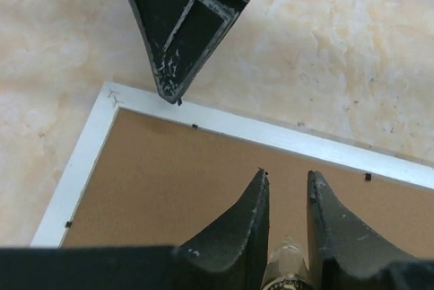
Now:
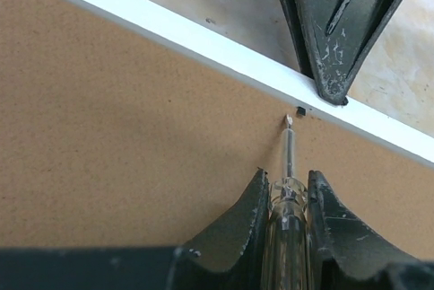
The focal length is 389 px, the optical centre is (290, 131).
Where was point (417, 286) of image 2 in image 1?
on the gripper
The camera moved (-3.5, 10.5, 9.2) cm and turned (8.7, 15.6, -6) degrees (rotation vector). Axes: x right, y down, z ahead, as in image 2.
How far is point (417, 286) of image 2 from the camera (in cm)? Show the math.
Match in image 1: it moves with the camera, so can't triangulate
Estimated depth: about 3.4 cm
